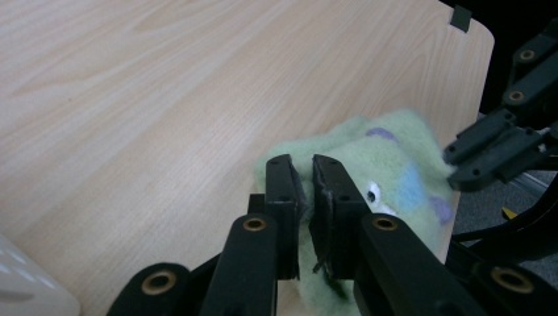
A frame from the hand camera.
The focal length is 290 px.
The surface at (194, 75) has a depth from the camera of 8 in.
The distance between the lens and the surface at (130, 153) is 6 in.
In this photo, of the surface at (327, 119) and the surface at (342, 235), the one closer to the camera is the surface at (342, 235).
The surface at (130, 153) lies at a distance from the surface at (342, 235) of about 5 in.
